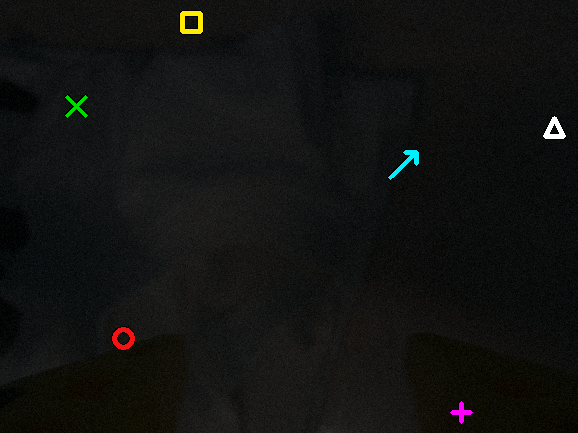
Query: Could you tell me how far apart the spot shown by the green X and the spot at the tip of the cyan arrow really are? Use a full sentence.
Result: The estimated distance from the spot at the tip of the cyan arrow to the spot shown by the green X is 20.7 cm.
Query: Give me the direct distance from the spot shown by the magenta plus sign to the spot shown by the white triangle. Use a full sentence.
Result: The direct distance between the spot shown by the magenta plus sign and the spot shown by the white triangle works out to 11.0 cm.
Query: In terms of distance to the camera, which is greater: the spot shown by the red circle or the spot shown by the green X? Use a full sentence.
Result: Of the spot shown by the red circle and the spot shown by the green X, the more remote from the camera is the spot shown by the green X.
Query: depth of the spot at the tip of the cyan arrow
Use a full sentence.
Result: The depth of the spot at the tip of the cyan arrow is 14.3 cm.
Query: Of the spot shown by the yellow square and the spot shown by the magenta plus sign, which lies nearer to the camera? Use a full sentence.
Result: In the depth comparison of the spot shown by the yellow square and the spot shown by the magenta plus sign, the closer one is the spot shown by the magenta plus sign.
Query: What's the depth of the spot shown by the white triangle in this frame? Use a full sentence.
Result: In this image, the depth of the spot shown by the white triangle is roughly 12.4 cm.
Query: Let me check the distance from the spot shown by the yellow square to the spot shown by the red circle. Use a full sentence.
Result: Between the spot shown by the yellow square and the spot shown by the red circle, the distance is 17.3 cm.
